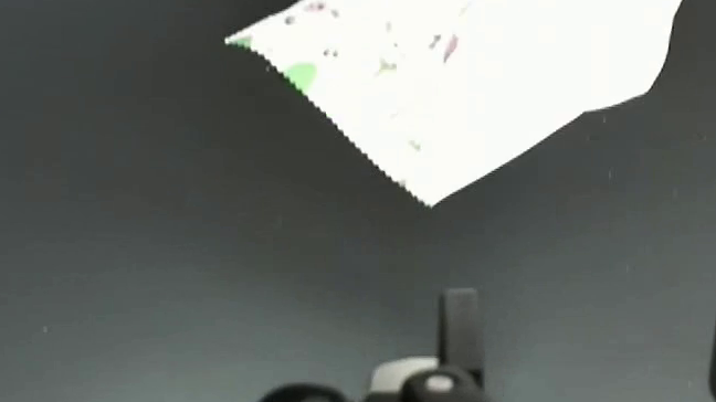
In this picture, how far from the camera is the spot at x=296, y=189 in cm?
37.1 cm.
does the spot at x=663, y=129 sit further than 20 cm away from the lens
Yes.
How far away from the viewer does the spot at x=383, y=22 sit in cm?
31.8 cm.
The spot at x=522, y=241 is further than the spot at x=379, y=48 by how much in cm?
5.0 cm.
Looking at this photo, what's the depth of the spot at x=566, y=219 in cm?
36.4 cm.
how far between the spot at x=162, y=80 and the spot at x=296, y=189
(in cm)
7.2 cm.
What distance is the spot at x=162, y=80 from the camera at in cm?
34.6 cm.
